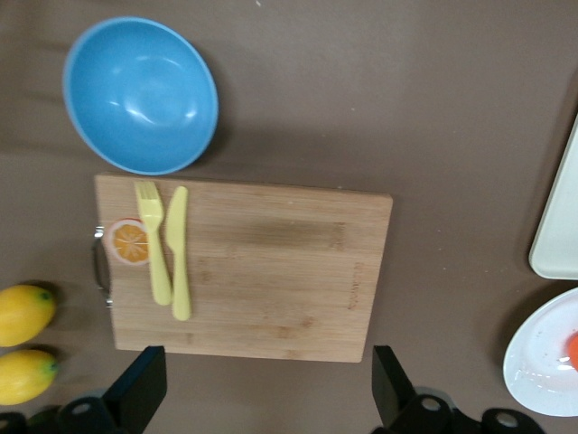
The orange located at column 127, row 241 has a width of 1.8 inches.
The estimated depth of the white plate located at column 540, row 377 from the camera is 19.7 inches.
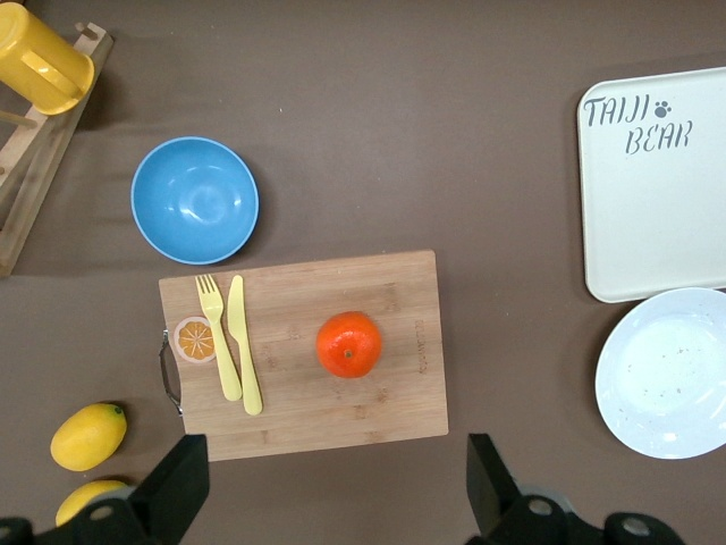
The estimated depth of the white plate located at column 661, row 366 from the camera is 22.4 inches.
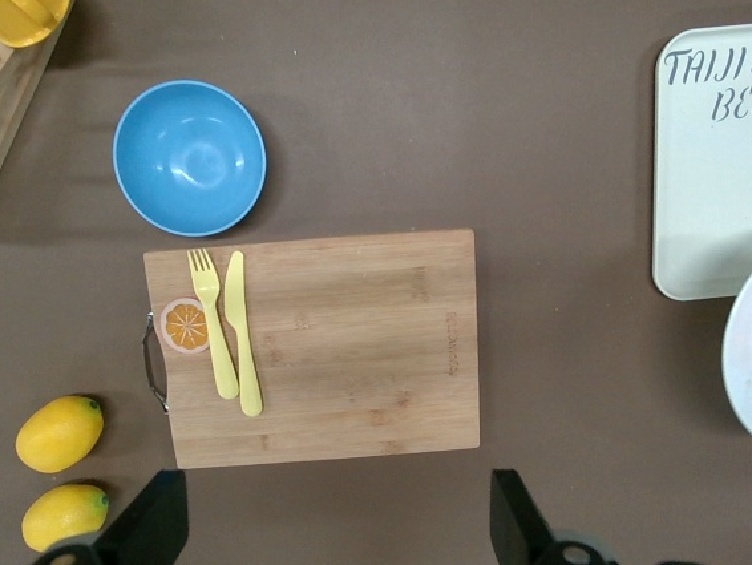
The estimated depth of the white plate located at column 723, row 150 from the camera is 20.2 inches.
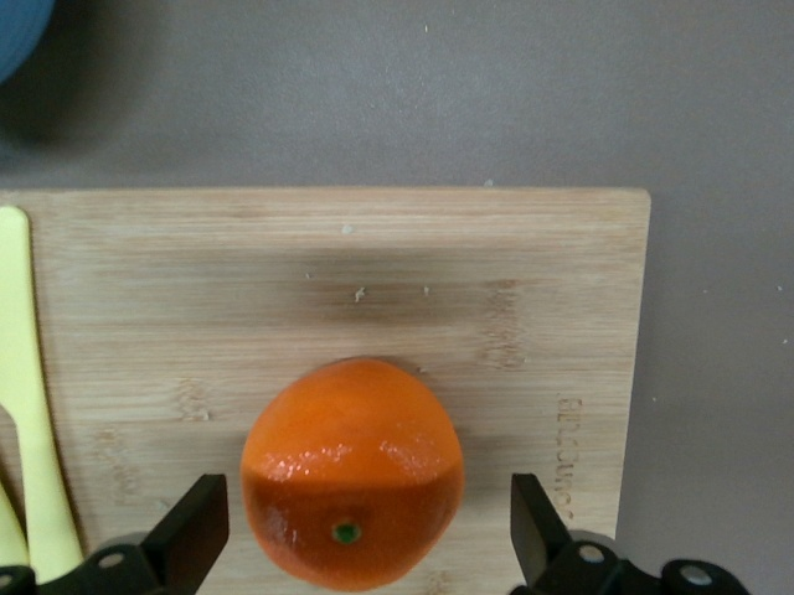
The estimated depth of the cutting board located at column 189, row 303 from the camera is 7.1 inches.
